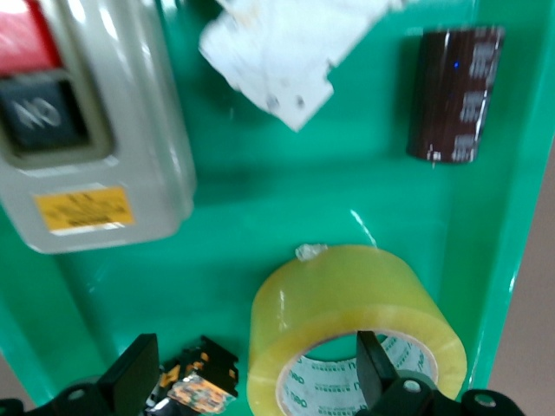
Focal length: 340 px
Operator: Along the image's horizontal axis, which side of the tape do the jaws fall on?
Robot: Left
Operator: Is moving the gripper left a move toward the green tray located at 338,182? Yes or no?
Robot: No
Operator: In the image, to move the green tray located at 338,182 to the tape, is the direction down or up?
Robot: Down
